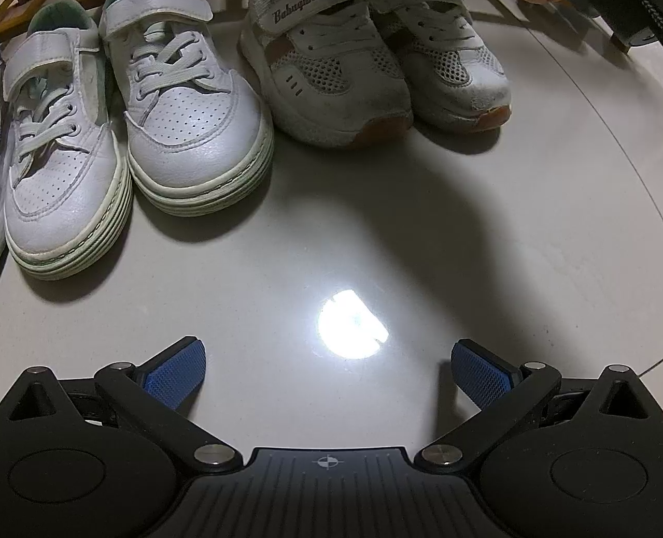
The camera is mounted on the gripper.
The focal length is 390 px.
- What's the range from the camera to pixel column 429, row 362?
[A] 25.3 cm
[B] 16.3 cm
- [B]
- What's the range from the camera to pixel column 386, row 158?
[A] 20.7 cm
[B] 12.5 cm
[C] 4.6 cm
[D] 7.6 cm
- [A]
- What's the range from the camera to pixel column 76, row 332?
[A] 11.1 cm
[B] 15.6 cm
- [B]
